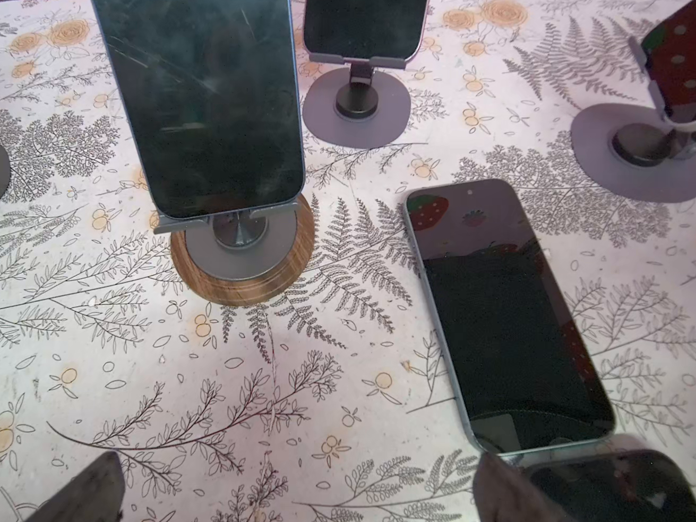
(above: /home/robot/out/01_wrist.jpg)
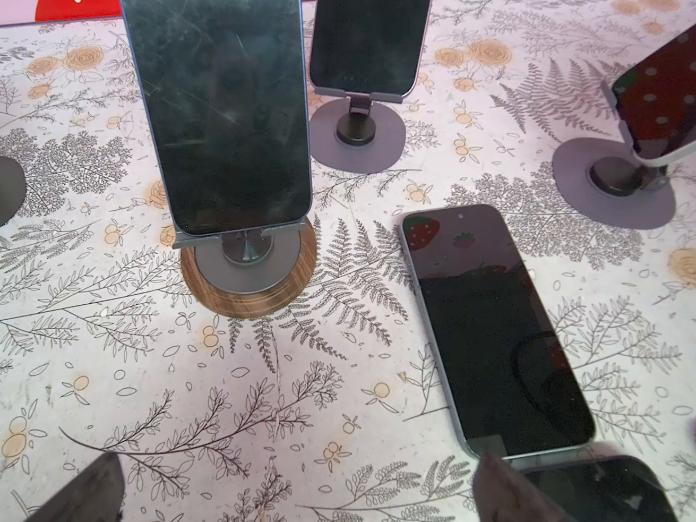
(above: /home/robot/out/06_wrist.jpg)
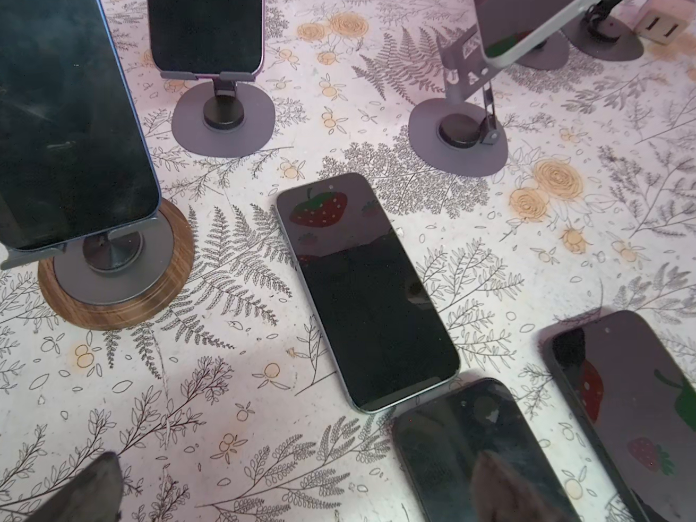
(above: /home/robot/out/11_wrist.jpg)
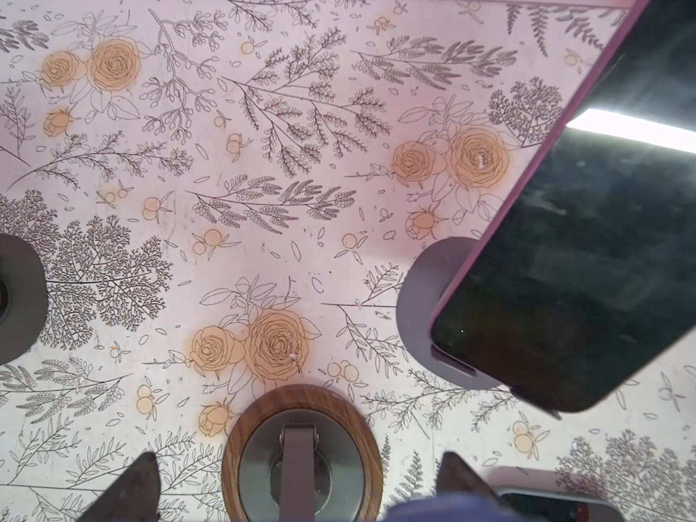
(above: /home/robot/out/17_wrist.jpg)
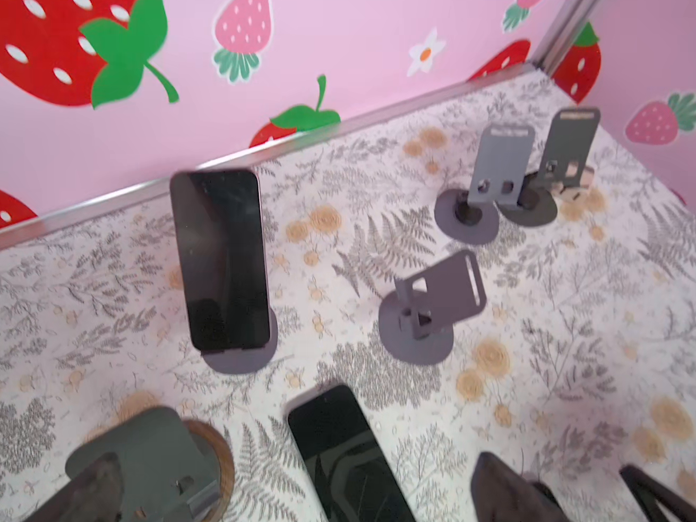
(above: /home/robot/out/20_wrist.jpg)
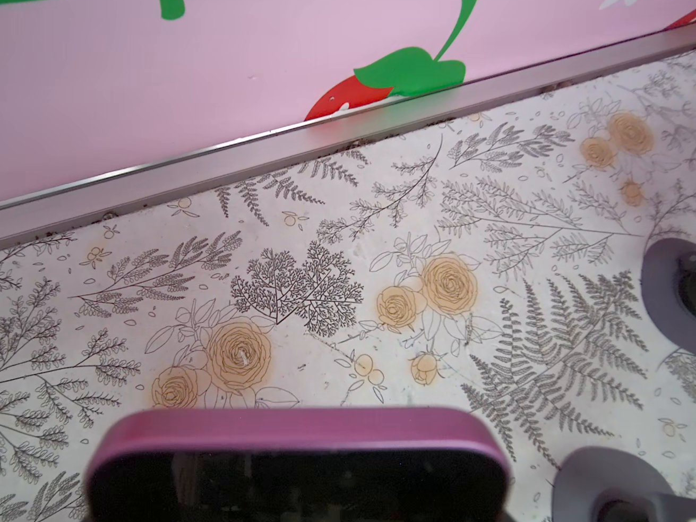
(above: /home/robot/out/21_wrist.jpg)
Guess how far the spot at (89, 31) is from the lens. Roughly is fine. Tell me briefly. Approximately 0.16m.
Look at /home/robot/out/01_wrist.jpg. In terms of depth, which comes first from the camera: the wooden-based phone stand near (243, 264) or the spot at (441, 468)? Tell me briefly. The spot at (441, 468) is in front.
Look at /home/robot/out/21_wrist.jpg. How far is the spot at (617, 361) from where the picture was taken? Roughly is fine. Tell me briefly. Close to 0.27m.
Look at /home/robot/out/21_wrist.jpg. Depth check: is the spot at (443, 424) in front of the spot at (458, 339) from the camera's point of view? yes
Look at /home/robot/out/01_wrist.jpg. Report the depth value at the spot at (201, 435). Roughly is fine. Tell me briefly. Looks like 0.18m.
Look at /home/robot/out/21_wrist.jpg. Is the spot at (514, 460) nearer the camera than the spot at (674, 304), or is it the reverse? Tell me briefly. The nearer one is the spot at (514, 460).
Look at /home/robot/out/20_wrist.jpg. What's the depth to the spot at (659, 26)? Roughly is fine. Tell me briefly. 0.58m from the camera.
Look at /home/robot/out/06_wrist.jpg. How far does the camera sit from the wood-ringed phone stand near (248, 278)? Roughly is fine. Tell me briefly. Close to 0.22m.
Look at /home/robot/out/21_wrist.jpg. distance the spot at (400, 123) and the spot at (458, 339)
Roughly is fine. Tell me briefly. It's about 0.16m.
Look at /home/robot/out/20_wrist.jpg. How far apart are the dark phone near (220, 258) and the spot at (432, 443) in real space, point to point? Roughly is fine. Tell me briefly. About 0.26m apart.
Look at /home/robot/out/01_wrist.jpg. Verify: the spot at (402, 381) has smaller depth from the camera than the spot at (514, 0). yes
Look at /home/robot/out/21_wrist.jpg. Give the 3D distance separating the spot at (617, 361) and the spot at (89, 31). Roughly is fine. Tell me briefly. The distance is about 0.36m.
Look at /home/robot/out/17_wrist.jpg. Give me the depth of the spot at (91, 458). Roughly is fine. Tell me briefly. 0.20m, roughly.
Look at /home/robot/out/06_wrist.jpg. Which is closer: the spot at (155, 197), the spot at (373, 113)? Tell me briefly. The closer one is the spot at (155, 197).
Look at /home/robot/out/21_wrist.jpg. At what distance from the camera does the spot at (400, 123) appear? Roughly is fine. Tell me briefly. Depth: 0.30m.
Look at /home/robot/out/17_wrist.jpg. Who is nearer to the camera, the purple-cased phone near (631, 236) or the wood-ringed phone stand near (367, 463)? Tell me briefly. The purple-cased phone sits closer.
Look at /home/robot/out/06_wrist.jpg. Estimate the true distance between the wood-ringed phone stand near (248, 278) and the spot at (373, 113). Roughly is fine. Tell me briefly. Roughly 0.18m.
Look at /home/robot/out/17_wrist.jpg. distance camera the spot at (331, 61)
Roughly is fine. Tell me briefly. Somewhere near 0.25m.
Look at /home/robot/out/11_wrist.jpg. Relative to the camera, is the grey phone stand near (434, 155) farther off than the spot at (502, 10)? yes
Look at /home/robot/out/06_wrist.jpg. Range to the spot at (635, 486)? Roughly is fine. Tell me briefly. It's about 0.19m away.
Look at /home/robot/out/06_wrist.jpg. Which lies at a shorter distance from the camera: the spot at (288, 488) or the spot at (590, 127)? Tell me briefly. Should be the spot at (288, 488).
